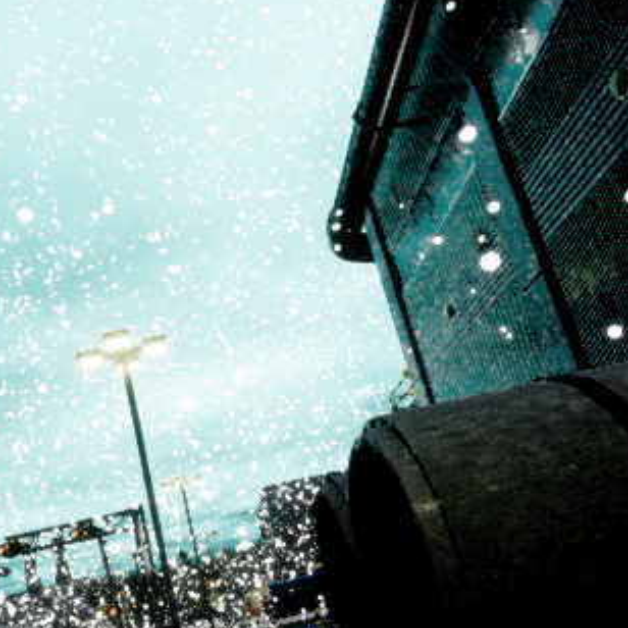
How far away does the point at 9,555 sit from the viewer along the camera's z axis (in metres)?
32.4

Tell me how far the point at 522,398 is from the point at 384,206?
1919cm

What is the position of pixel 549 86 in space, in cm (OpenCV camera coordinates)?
(410, -386, 1339)

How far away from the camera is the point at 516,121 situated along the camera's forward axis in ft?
47.8

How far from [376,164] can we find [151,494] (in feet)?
36.0

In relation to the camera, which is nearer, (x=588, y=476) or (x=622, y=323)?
(x=588, y=476)

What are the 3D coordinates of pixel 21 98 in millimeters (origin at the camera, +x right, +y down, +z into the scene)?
(-2525, -1780, 5783)

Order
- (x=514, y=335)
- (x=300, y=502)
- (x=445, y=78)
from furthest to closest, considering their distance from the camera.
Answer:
(x=300, y=502) > (x=445, y=78) > (x=514, y=335)

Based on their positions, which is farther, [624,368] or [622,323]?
[622,323]

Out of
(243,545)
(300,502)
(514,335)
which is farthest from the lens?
(300,502)

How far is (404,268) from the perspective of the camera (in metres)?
22.2

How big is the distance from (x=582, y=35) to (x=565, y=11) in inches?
25.2

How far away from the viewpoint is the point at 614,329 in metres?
4.72

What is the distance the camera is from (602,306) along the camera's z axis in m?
12.6

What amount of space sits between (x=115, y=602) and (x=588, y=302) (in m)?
28.2

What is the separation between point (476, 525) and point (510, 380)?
44.0 ft

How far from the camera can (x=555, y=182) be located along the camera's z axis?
13.5 m

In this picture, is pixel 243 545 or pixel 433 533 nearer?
pixel 433 533

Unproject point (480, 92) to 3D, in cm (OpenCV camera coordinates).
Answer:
(336, -441, 1549)

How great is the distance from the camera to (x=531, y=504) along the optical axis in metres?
3.37

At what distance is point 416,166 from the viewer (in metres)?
19.7

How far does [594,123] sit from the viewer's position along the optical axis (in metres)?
12.3

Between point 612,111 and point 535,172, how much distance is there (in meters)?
2.39
